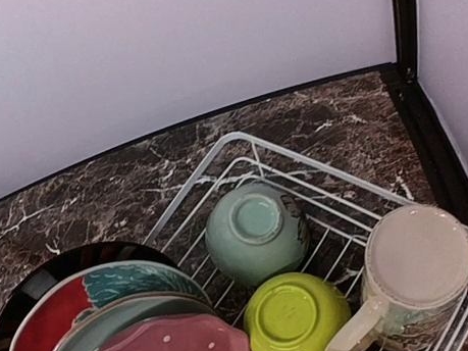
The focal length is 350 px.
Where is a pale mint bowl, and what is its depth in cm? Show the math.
Pixel: (256, 229)
Opposite edges: (209, 252), (303, 214)
Span in pixels = sqrt((303 - 209)**2 + (252 - 214)**2) = 101 px
Physical span ~ 10.9 cm
Depth = focal length * physical span / span in pixels = 350 * 10.9 / 101 = 37.8 cm
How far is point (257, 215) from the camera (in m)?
0.348
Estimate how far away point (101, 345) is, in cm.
23.4
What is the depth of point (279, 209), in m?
0.348
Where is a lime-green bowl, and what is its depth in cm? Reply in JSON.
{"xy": [297, 310], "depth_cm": 31.0}
